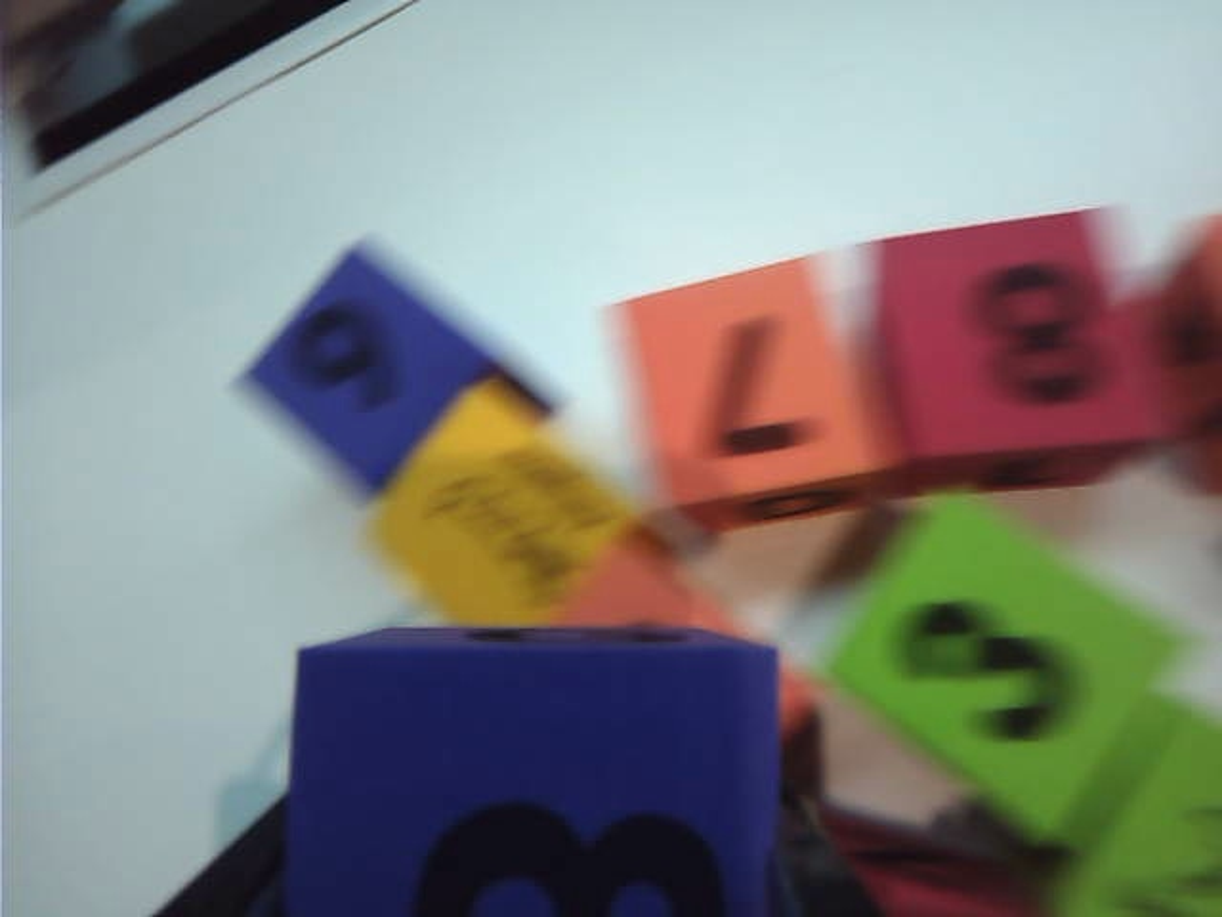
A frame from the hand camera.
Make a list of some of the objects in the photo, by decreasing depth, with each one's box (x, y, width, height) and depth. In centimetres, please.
1. yellow cube: [370, 378, 266, 247], 19.4 cm
2. orange cube: [624, 258, 264, 271], 18.6 cm
3. green cube: [831, 495, 349, 349], 16.4 cm
4. green cube: [1056, 711, 166, 206], 15.3 cm

